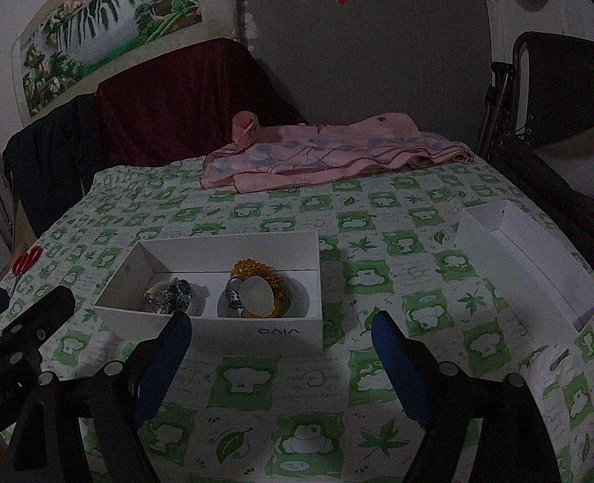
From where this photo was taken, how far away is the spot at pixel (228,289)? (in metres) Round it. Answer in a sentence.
The spot at pixel (228,289) appears at a camera distance of 0.22 m.
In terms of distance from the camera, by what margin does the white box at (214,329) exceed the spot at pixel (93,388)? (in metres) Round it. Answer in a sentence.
Measured from the camera, the white box at (214,329) sits behind the spot at pixel (93,388) by 0.11 m.
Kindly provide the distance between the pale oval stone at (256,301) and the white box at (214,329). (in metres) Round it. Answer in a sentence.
Going straight from the pale oval stone at (256,301) to the white box at (214,329) covers 0.04 m.
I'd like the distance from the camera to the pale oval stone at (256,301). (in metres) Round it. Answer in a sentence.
The camera sees the pale oval stone at (256,301) at a depth of 0.20 m.
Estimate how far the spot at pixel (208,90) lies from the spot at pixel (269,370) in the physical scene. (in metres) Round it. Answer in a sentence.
Between the spot at pixel (269,370) and the spot at pixel (208,90), the distance is 0.56 m.
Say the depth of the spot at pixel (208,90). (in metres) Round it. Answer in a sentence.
In camera coordinates, the spot at pixel (208,90) has a depth of 0.49 m.
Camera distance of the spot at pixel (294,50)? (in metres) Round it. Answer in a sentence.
The spot at pixel (294,50) appears at a camera distance of 0.60 m.
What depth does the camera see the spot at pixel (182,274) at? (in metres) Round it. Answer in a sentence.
Measured from the camera, the spot at pixel (182,274) is 0.26 m away.
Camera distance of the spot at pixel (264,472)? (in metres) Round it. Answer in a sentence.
The camera's distance to the spot at pixel (264,472) comes out to 0.11 m.
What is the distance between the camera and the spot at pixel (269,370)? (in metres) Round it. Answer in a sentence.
The estimated depth of the spot at pixel (269,370) from the camera is 0.17 m.
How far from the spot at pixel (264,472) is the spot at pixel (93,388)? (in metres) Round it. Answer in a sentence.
distance from the spot at pixel (93,388) to the spot at pixel (264,472) is roughly 0.11 m
